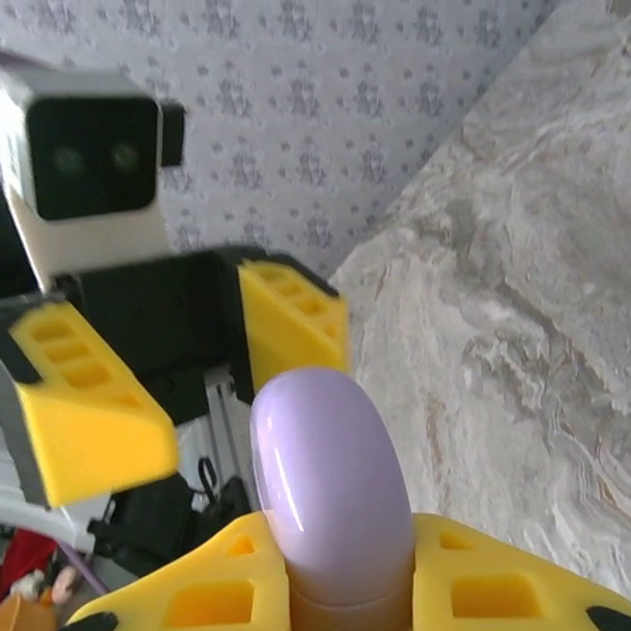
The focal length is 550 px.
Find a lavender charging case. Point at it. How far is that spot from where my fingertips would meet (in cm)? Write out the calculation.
Where the fingertips would meet: at (350, 547), depth ≈ 9.4 cm
Lavender charging case: at (321, 496), depth ≈ 7.4 cm
Ahead = object depth − fingertip depth = 7.4 − 9.4 = -2.0 cm
Right of the fingertips ≈ -0.4 cm
Down from the fingertips ≈ -1.5 cm
Straight-line distance = √(ahead² + right² + down²) = √((-2.0)² + (-0.4)² + (-1.5)²) = 2.5 cm
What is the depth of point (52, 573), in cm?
85.4
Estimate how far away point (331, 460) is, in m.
0.076
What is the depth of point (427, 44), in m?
0.697
